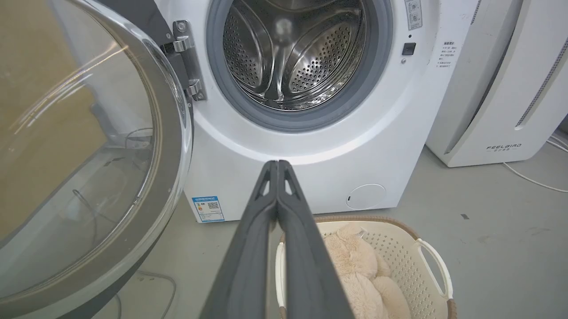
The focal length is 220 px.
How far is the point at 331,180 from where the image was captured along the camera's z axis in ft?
1.89

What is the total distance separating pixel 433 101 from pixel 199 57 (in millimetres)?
481

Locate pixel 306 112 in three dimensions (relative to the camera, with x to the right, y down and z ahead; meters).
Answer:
(0.059, -0.095, 0.499)

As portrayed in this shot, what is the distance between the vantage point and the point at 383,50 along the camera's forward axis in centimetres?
40.3

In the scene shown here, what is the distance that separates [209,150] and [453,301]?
0.54 meters

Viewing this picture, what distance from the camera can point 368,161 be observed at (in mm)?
543

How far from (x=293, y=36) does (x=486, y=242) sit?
2.794ft

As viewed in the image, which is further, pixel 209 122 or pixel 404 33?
pixel 209 122

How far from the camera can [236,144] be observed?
1.663ft

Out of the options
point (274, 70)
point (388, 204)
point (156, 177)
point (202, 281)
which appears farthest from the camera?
point (274, 70)

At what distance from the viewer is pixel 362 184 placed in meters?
0.59

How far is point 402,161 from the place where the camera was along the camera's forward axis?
548 millimetres

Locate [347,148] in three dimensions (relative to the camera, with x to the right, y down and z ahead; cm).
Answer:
(16.0, -1.3, 52.1)

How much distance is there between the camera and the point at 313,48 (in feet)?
2.44

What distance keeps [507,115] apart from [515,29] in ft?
0.92

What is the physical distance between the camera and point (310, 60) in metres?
0.76

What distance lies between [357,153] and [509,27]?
550 millimetres

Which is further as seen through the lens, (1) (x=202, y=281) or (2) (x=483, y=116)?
(2) (x=483, y=116)

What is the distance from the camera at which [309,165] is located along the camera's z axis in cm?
53.9

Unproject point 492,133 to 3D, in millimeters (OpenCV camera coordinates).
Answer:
(728, -70, 712)

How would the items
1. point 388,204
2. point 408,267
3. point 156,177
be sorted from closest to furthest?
point 156,177 → point 408,267 → point 388,204

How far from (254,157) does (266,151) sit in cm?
3.3

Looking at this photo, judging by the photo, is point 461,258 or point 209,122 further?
point 461,258
